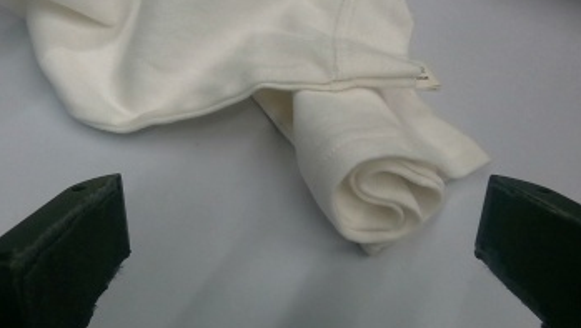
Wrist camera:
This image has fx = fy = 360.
Input: need distance the garment @ 383,188 to the spot at 47,95
[inches] No need to be exact. Return JSON.
Output: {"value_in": 6}
Input: What's the depth of the garment @ 383,188 in this frame, in inches? No need to be exact. Return JSON.
Output: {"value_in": 5}
Input: Can you see whether the spot at 425,122 or the spot at 47,95 is farther from the camera? Return JSON.
Output: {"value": "spot at 425,122"}
